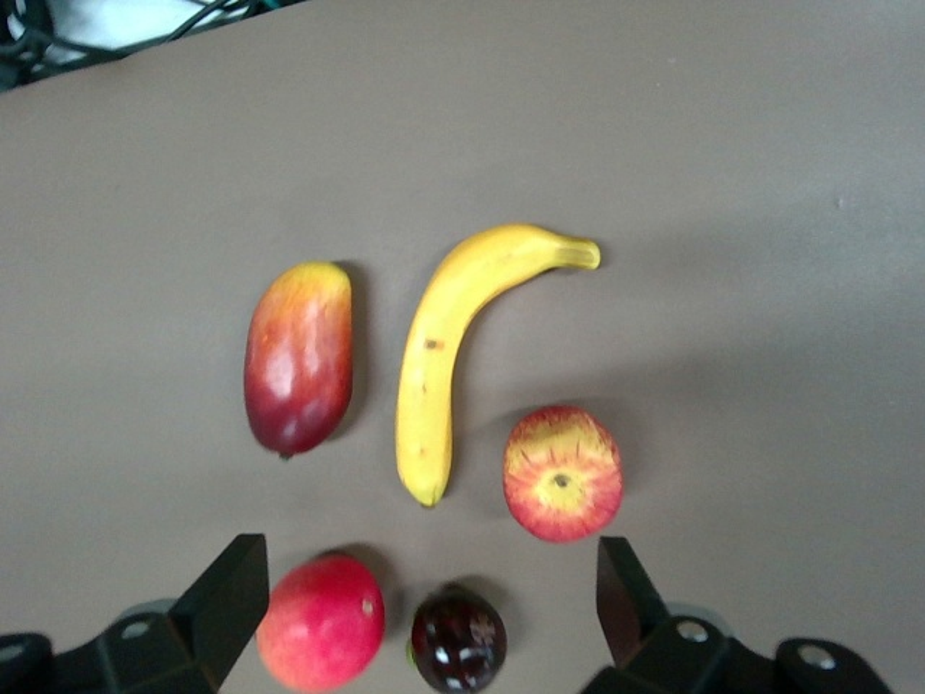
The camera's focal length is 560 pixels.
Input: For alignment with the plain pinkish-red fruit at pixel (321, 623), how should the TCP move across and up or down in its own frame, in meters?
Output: 0.076m left / 0.112m down
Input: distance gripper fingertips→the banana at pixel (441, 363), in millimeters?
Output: 174mm
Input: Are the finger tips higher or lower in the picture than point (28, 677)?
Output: higher
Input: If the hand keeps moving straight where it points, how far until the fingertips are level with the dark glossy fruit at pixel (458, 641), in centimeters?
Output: 15.6cm
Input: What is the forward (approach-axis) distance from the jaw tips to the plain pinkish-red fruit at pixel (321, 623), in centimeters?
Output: 15.6cm
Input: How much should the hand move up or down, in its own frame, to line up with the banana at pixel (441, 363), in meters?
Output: 0.042m up
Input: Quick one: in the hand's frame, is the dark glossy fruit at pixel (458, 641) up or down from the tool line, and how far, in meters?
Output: 0.123m down
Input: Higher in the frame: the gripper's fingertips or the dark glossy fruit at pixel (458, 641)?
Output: the gripper's fingertips
